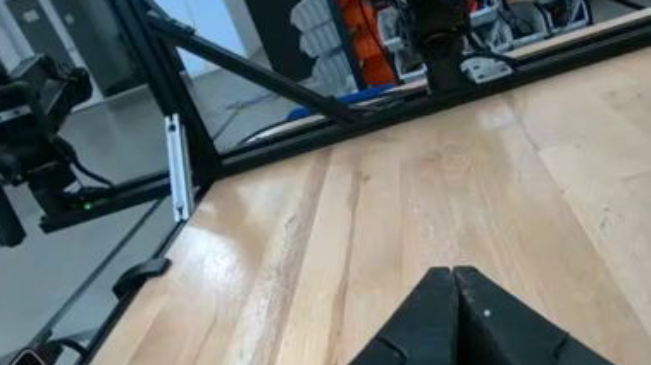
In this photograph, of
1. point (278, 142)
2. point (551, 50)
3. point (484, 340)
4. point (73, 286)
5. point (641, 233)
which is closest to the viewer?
point (484, 340)

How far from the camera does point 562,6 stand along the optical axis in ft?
7.25

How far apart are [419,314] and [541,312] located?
11.44 inches

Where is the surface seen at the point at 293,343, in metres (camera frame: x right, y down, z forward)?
(-0.022, 0.118, 0.408)

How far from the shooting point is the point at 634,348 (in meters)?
0.28

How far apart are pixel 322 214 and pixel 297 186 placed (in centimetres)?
10.4

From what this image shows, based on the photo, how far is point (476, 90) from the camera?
0.73 metres

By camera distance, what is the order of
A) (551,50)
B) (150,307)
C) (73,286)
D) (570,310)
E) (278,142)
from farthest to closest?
1. (73,286)
2. (278,142)
3. (551,50)
4. (150,307)
5. (570,310)

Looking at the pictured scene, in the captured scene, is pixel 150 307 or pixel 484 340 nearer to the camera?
pixel 484 340

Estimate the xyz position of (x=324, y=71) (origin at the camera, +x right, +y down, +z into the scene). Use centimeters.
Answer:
(0.5, -59.5, 301.9)

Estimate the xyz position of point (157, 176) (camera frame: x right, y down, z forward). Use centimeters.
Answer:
(-25.3, -0.8, 88.7)

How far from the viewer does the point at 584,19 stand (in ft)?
7.30

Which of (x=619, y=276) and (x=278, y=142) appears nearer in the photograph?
(x=619, y=276)

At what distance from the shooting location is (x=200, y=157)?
80.8 centimetres

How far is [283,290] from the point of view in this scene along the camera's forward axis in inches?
18.94

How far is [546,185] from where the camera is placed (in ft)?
1.54

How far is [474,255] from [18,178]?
66.0 centimetres

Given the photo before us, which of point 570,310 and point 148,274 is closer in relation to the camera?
point 570,310

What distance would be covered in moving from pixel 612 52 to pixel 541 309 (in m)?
0.49

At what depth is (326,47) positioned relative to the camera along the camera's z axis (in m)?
2.96

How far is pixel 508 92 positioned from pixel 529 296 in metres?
0.43

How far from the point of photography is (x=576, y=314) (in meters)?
0.32

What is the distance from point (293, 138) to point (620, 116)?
1.466 ft
